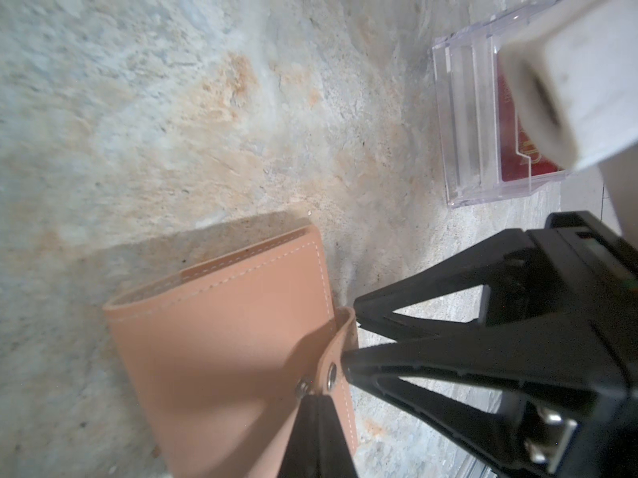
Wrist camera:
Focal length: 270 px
Operator: Kindly provide the distance between the surface at column 331, row 204 and the surface at column 221, row 140. Give it in inches.
Robot: 2.1 in.
Operator: Kindly provide the distance between the surface at column 196, row 353 and the surface at column 77, row 218. Give it in inches.
Robot: 1.9 in.
Operator: Kindly provide the distance between the surface at column 394, row 237 and the surface at column 107, row 170. Give it in inches.
Robot: 5.3 in.
Operator: Estimate the camera's range to the surface at column 196, row 353. Give it in inches.
Robot: 3.3 in.
Operator: Which lies at the greater depth: the surface at column 221, row 140 or the surface at column 77, row 218?
Robot: The surface at column 221, row 140.
Operator: Tell me the distance between the camera and the surface at column 500, row 384. Give it in inches.
Robot: 3.3 in.
